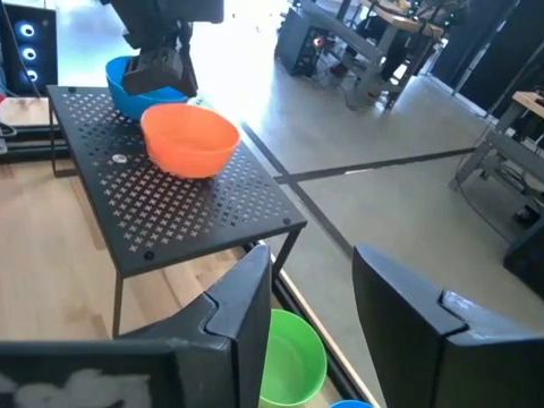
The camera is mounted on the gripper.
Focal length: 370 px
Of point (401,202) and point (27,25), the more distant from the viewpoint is point (401,202).
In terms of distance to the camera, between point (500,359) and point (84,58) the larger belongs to point (84,58).
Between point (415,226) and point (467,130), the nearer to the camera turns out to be point (415,226).
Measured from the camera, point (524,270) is 2.3m away.
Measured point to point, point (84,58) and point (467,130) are 3.9m apart.
